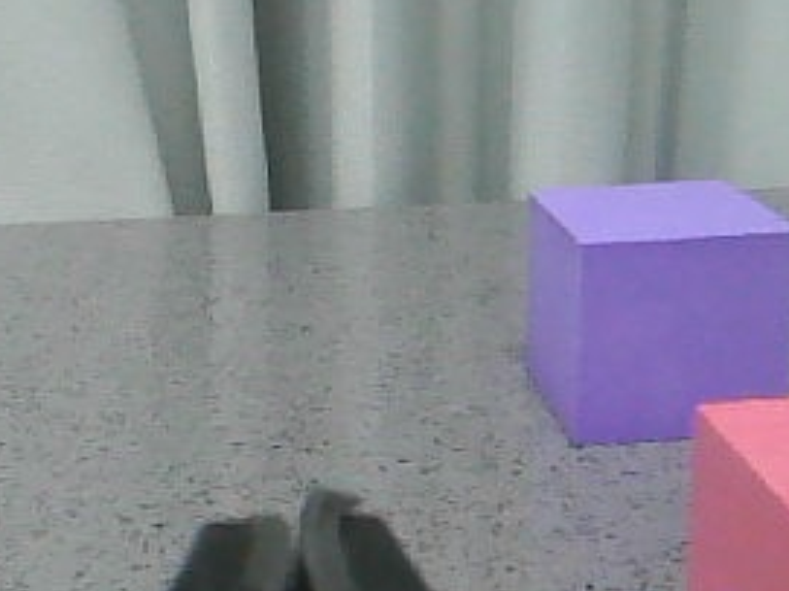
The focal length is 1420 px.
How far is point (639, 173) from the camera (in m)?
0.695
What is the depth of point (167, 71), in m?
0.661
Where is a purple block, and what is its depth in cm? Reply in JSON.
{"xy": [665, 283], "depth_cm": 38.7}
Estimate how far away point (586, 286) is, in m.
0.387
